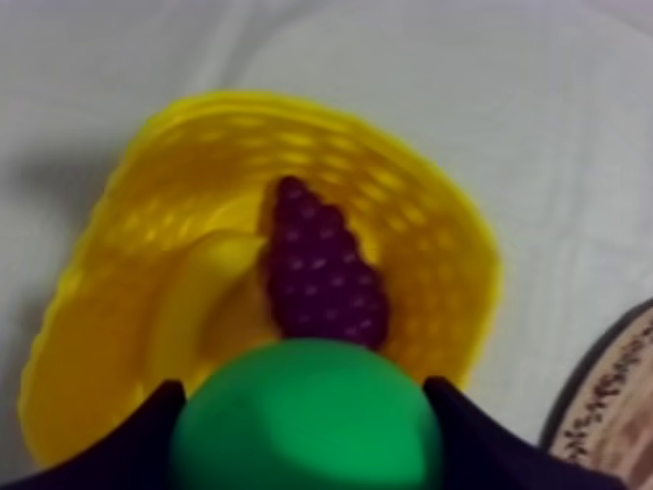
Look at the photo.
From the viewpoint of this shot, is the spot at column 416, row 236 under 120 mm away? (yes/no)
No

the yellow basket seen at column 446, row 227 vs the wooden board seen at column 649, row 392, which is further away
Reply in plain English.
Given the yellow basket seen at column 446, row 227 and the wooden board seen at column 649, row 392, the farther one from the lens is the wooden board.

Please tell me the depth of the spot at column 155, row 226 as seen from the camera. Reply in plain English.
The spot at column 155, row 226 sits 283 mm from the camera.

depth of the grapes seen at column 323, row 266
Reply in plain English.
The grapes seen at column 323, row 266 lies at roughly 292 mm from the camera.

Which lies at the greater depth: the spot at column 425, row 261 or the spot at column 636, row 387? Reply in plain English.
Of the spot at column 425, row 261 and the spot at column 636, row 387, the camera is farther from the spot at column 636, row 387.

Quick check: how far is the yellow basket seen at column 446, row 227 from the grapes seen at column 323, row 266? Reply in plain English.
Straight-line distance, the yellow basket seen at column 446, row 227 to the grapes seen at column 323, row 266: 75 mm.

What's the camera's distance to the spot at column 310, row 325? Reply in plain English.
The spot at column 310, row 325 has a depth from the camera of 287 mm.

